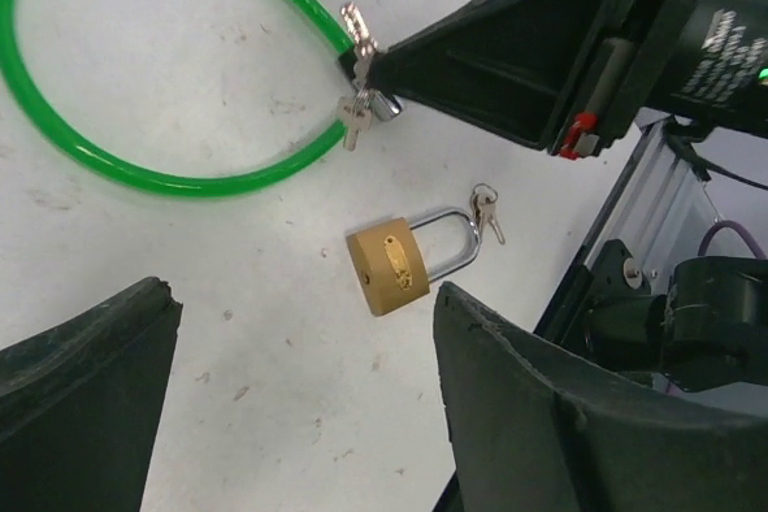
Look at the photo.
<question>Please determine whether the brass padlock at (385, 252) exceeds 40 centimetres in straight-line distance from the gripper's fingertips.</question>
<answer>no</answer>
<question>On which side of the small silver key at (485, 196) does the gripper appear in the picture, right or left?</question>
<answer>left</answer>
